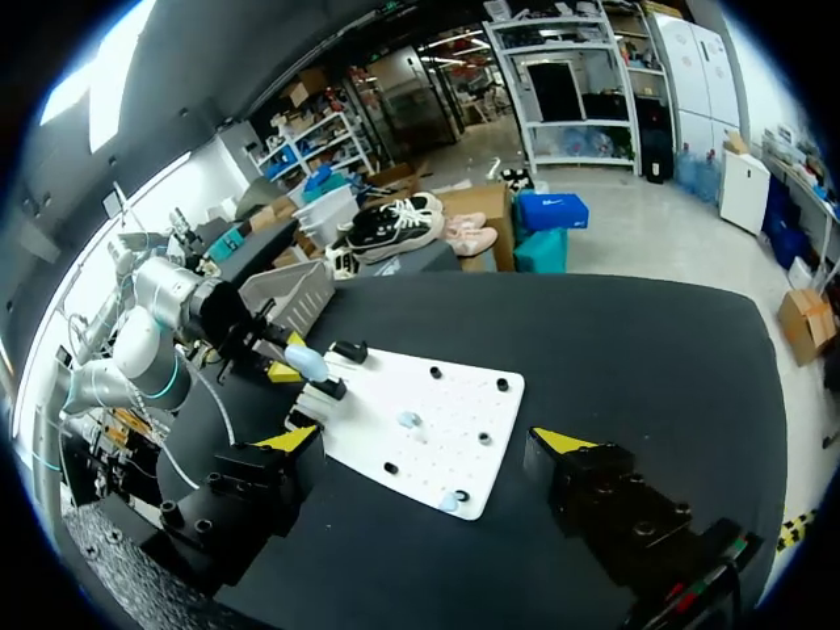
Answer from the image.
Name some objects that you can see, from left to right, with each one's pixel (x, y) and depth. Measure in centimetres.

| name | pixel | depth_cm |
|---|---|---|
| grey plastic basket | [299, 293] | 47.5 |
| light blue plastic part | [311, 365] | 27.6 |
| black and white sneaker | [404, 225] | 76.6 |
| white pegboard | [435, 433] | 27.3 |
| light blue plastic part | [449, 503] | 19.9 |
| pink shoe | [465, 242] | 87.1 |
| pink shoe | [477, 221] | 96.2 |
| cardboard box | [494, 201] | 110.5 |
| teal box | [544, 251] | 111.0 |
| blue box | [553, 210] | 110.5 |

